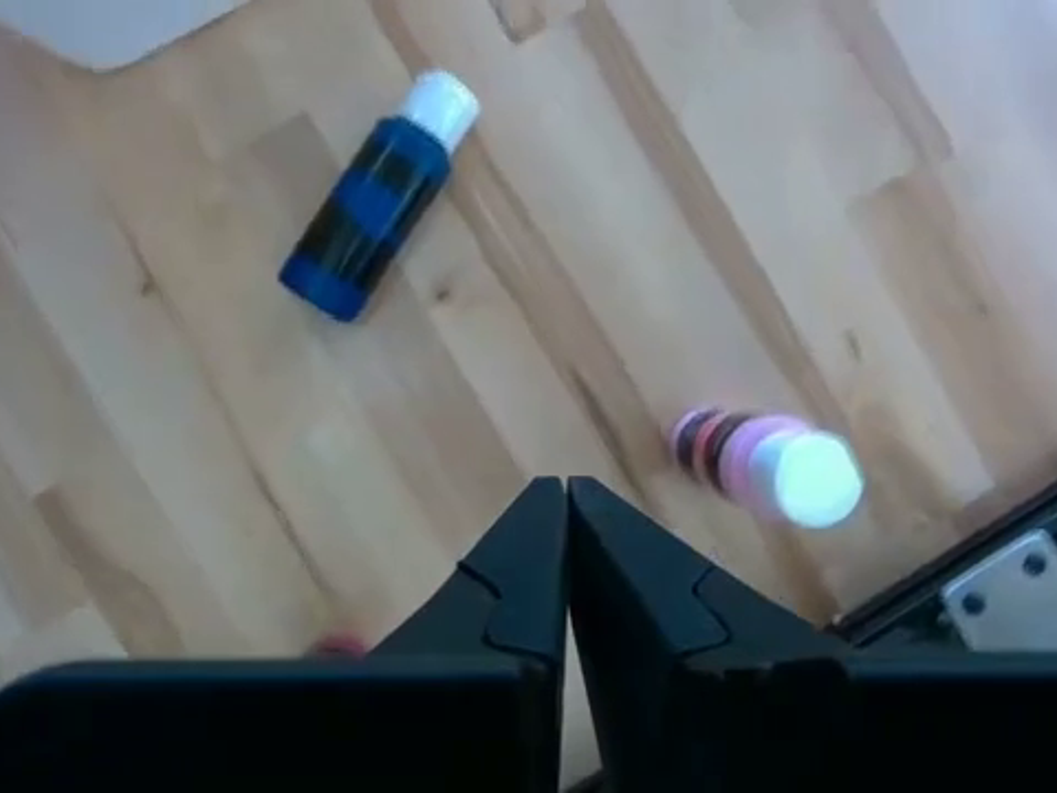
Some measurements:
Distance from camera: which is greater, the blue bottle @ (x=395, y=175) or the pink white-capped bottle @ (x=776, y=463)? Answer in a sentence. Out of the blue bottle @ (x=395, y=175) and the pink white-capped bottle @ (x=776, y=463), the one further from the camera is the blue bottle.
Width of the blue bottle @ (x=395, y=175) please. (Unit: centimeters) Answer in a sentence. The blue bottle @ (x=395, y=175) has a width of 3 cm.
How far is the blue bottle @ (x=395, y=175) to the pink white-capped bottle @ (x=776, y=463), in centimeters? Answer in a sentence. The actual distance between the blue bottle @ (x=395, y=175) and the pink white-capped bottle @ (x=776, y=463) is close to 17 cm.
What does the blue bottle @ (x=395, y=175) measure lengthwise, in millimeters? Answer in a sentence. The true length of the blue bottle @ (x=395, y=175), not its pixel size, is 99 mm.
